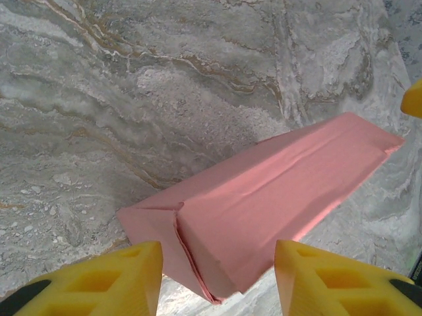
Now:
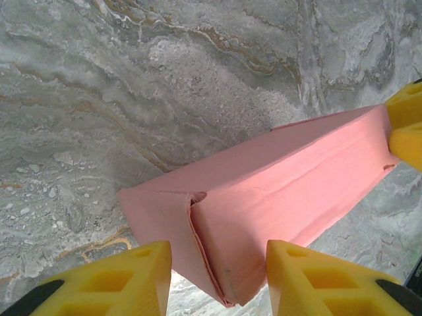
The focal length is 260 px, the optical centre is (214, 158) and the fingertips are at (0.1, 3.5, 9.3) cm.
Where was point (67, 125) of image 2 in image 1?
[65, 149]
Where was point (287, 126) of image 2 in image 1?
[270, 138]
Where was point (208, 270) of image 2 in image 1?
[193, 268]
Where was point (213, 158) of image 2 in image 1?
[201, 173]
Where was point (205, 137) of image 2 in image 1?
[192, 153]
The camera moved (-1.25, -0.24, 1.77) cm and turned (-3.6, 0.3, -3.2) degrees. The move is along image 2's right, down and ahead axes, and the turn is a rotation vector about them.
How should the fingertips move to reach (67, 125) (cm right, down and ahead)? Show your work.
Same point in image 1: (65, 149)
Lens distortion: small
Without the rotation = (65, 149) rotated by (3.6, -0.3, 3.2) degrees = (64, 124)
Parallax in x = 64 - 67 = -3 px, too small to triangulate
Estimated depth ~ 15.5 cm
Right of the camera = (x - centre x) * depth / focal length = (67 - 214) * 15.5 / 260 = -8.8 cm
Down from the camera = (y - centre y) * depth / focal length = (125 - 158) * 15.5 / 260 = -2.0 cm
Offset = (right, down, depth) - fingertips = (-8.8, -2.0, 15.5) - (0.1, 3.5, 9.3) = (-8.9, -5.5, 6.2) cm
Between the fingers? no
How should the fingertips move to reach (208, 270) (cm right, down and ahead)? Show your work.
Same point in image 1: (193, 268)
Lens distortion: small
Without the rotation = (193, 268) rotated by (3.6, -0.3, 3.2) degrees = (187, 248)
Parallax in y = 248 - 270 = -22 px
Pixels from centre = 248 - 158 = 90 px
Depth = (focal length * move down - pixels from centre * move ahead) / parallax = (260 * (-0.24) - 90 * 1.77) / (-22) = (-62.4 - 159.3) / (-22) = -221.7 / (-22) = 10.1 cm
Right of the camera = (x - centre x) * depth / focal length = (208 - 214) * 10.1 / 260 = -0.2 cm
Down from the camera = (y - centre y) * depth / focal length = (270 - 158) * 10.1 / 260 = 4.4 cm
Offset = (right, down, depth) - fingertips = (-0.2, 4.4, 10.1) - (0.1, 3.5, 9.3) = (-0.3, 0.9, 0.8) cm
Between the fingers? maybe
